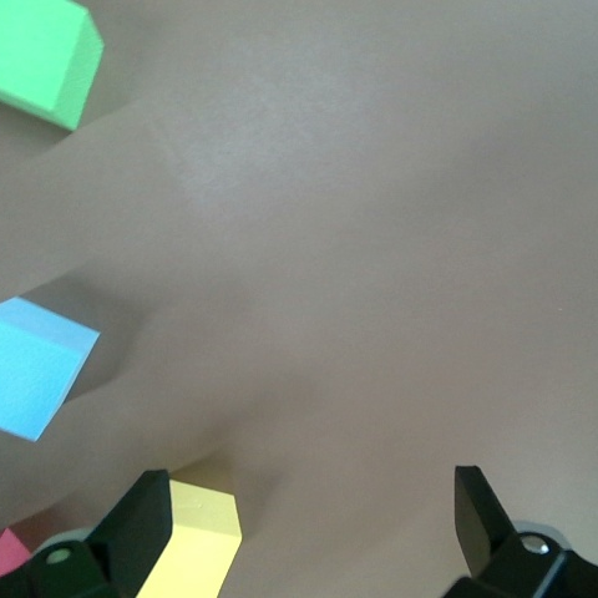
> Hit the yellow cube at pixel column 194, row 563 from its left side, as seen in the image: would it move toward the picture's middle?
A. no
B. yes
B
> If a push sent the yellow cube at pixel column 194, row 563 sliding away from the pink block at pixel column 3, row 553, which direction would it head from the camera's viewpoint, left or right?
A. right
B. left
A
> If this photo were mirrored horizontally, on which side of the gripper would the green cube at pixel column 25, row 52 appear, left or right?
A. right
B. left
A
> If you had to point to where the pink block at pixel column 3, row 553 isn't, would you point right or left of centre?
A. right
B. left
A
